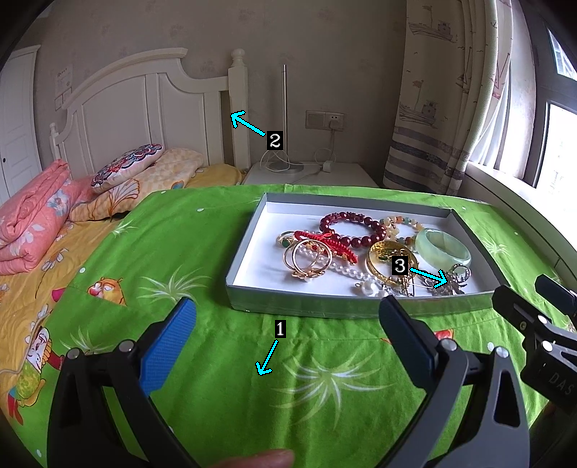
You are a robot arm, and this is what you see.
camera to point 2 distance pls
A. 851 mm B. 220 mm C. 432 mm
A. 851 mm
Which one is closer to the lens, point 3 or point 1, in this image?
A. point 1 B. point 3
A. point 1
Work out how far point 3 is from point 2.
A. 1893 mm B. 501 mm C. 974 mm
C. 974 mm
